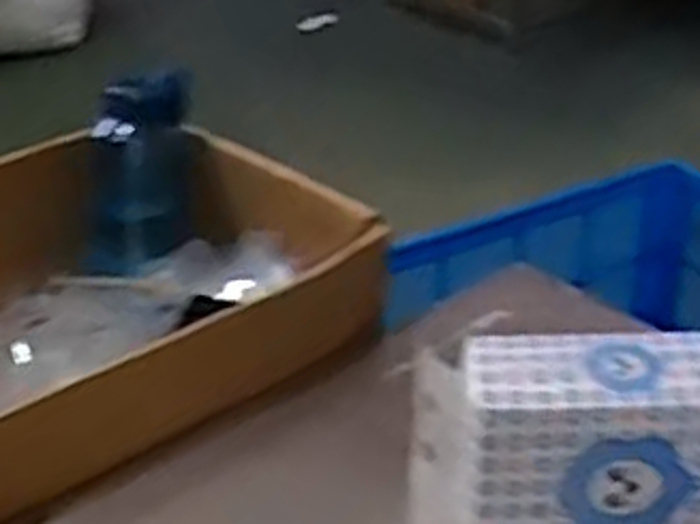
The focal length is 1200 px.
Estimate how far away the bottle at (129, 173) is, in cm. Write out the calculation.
Edges: (134, 75), (133, 274)
True span ≈ 22.8 cm
Span in the image = √((134 - 133)² + (274 - 75)²) = 199 px
Distance from the camera = focal length × true span / span in the image = 1200 × 22.8 / 199 = 137.5 cm
